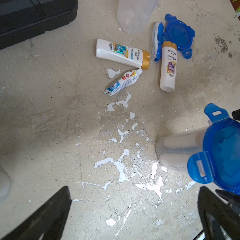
**What is the depth value of the open tumbler near (134, 14)?
a: 17.3 cm
b: 48.5 cm
c: 29.0 cm**
c: 29.0 cm

**Which vertical adjustment, up or down in the camera picture, aims the jaws straight at the open tumbler near (134, 14)?
a: up
b: down**
a: up

